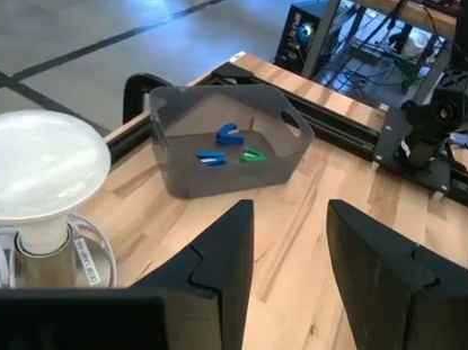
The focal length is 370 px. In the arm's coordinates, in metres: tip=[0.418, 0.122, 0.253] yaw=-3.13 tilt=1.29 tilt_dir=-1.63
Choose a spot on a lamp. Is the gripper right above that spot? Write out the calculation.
Lamp: pixel (21, 168)
Where the gripper would land: below the image
Gap right in the image ≈ -0.136 m
Gap up in the image ≈ 0.094 m
Image right, in the arm's axes = (cos(yaw), sin(yaw)) = (cos(-3.13), sin(-3.13)) = (-1.000, -0.012)
Image up, in the arm's axes = (-sin(yaw), cos(yaw)) = (0.012, -1.000)
Move = gap right * image right + gap up * image up = -0.136 * (-1.000, -0.012) + 0.094 * (0.012, -1.000) = (0.137, -0.092) m
New position = tip + move = (0.418, 0.122) + (0.137, -0.092) = (0.555, 0.030) m
Distance to move = sqrt(0.137^2 + (-0.092)^2) = 0.165 m
Lined up (within 0.02 m)? 0.165 >= 0.02, so no
